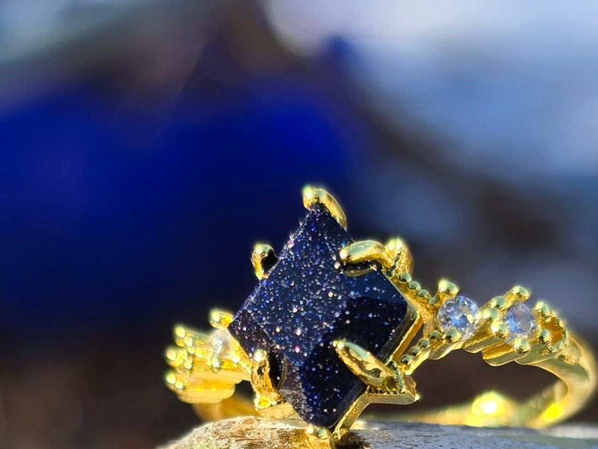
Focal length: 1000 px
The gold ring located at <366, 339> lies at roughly five centimetres from the camera.
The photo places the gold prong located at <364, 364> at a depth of four centimetres.
